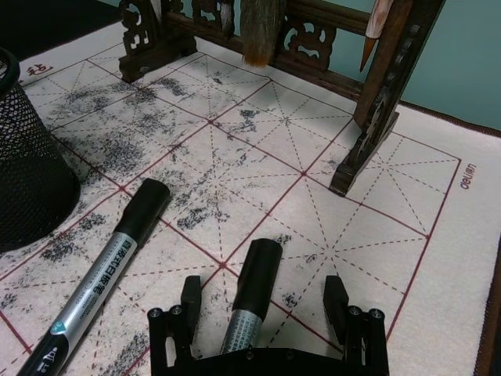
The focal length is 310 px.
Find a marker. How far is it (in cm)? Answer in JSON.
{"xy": [145, 207], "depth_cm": 20.1}
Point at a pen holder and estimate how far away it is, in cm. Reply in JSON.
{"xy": [39, 186], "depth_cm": 18.7}
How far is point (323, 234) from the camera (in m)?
0.209
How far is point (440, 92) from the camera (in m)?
0.291
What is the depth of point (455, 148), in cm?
26.9
